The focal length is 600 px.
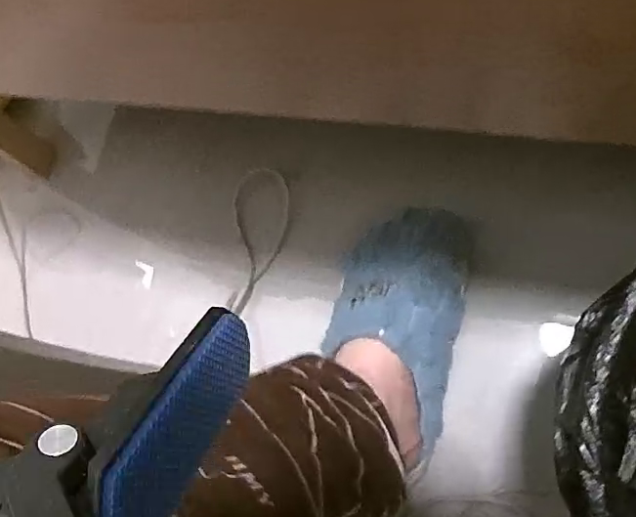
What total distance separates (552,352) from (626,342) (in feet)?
0.797

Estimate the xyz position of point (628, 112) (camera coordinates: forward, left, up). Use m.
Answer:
(0.267, -0.155, 0.072)

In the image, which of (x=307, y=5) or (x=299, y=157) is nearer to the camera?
(x=307, y=5)

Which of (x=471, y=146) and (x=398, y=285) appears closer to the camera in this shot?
(x=398, y=285)

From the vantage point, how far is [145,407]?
0.301 feet

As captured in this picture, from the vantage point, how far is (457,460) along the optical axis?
1.757ft

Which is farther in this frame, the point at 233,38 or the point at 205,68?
the point at 205,68

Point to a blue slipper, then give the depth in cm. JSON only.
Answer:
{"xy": [404, 290], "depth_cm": 51.9}

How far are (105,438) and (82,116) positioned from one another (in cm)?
79.2

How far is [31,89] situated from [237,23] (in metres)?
0.260

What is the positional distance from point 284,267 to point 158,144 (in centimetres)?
24.0

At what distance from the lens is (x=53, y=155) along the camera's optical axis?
786mm

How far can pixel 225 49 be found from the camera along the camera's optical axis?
0.306m

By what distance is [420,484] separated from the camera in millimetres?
543

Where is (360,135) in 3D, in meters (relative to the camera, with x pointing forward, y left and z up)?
(0.634, -0.044, 0.131)

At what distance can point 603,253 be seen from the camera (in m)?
0.528

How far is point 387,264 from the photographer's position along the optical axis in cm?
53.8

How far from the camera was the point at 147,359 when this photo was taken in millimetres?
666
